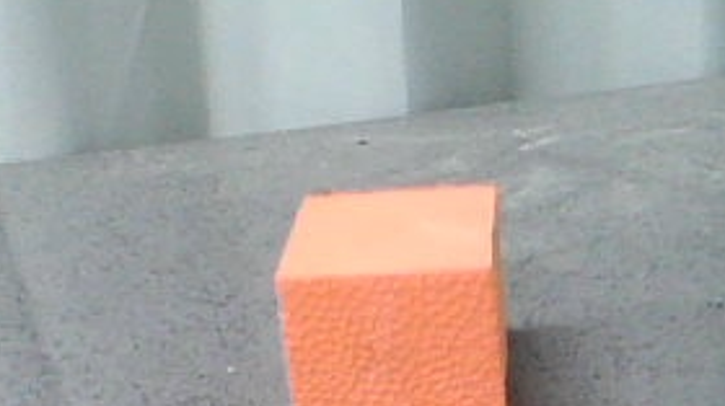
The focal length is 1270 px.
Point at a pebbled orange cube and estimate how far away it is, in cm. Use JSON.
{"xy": [389, 275], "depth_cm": 33.6}
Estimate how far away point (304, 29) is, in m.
0.663
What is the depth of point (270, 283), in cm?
49.2
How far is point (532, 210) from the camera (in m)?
0.530
